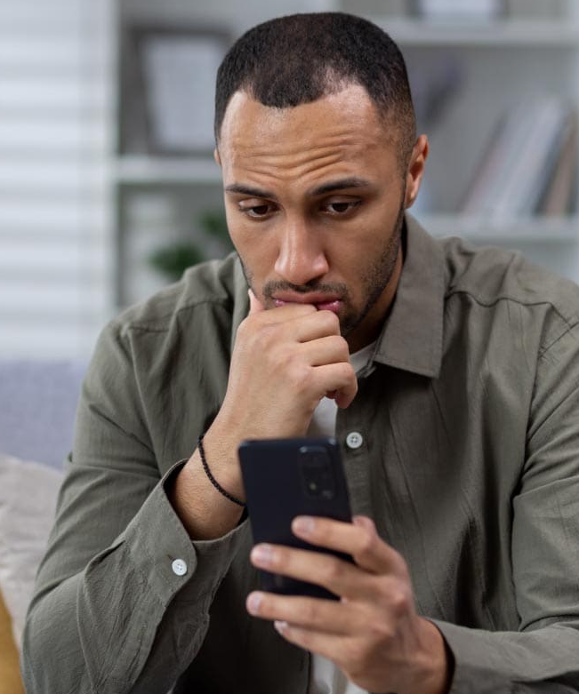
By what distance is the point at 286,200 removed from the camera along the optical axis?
4.04 ft

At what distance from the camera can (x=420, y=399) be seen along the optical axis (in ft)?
4.44

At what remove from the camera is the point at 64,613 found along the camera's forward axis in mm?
1246

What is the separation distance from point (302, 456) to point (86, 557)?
1.77 feet

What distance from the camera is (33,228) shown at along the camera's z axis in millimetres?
2891

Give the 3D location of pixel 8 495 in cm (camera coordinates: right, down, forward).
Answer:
(-38, 20, 158)

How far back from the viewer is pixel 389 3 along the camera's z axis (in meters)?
3.08

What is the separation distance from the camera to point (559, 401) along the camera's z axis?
129 centimetres

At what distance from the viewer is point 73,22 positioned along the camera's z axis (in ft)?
9.46

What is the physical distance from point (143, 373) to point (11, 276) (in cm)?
162

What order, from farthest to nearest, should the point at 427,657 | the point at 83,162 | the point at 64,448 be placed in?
the point at 83,162
the point at 64,448
the point at 427,657

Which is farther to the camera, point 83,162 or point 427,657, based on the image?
point 83,162

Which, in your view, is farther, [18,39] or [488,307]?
[18,39]

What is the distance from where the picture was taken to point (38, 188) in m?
2.88

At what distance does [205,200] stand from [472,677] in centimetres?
223

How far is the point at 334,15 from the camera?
1344 mm

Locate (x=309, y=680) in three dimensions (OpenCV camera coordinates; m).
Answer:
(0.02, 0.37, 1.30)

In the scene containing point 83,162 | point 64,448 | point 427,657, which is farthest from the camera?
point 83,162

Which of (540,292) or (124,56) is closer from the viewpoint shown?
(540,292)

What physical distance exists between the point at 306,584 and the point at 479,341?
55cm

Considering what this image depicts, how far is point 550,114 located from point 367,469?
5.91 feet

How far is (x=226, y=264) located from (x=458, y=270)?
0.99ft

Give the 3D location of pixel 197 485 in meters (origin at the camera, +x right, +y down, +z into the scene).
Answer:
(-0.09, 0.14, 1.16)
